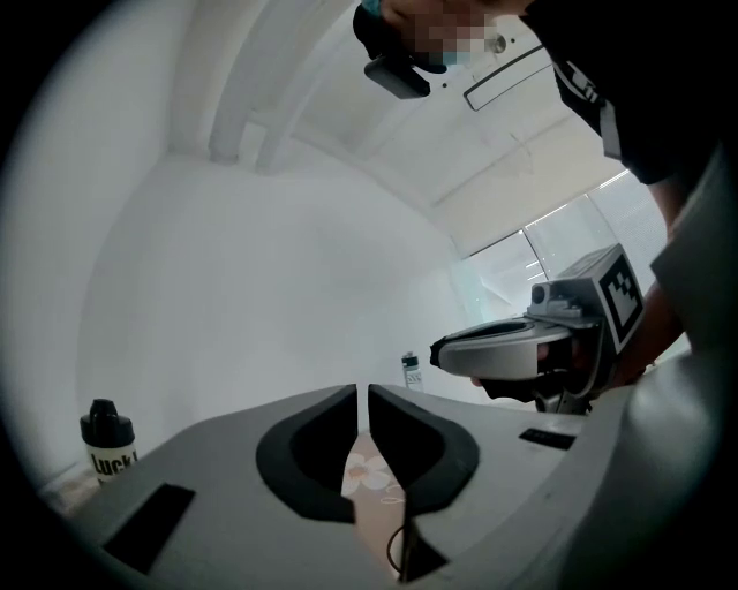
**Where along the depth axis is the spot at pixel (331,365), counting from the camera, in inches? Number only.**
22.8

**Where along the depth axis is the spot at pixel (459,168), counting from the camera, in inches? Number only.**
84.3

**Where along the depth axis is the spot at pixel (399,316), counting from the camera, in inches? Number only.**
36.4

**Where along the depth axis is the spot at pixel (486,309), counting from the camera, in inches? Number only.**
83.7

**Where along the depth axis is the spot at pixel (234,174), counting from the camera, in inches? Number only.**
21.9

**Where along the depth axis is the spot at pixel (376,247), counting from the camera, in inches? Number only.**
40.4

